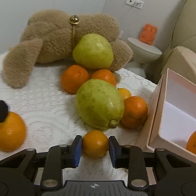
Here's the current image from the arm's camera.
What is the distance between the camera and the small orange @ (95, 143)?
12.9 cm.
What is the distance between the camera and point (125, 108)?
19.5 cm.
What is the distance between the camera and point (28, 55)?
20.2 cm.
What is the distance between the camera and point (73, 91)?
22.6 cm.
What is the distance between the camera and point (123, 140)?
18.7 cm.
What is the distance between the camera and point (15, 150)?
13.2 cm.
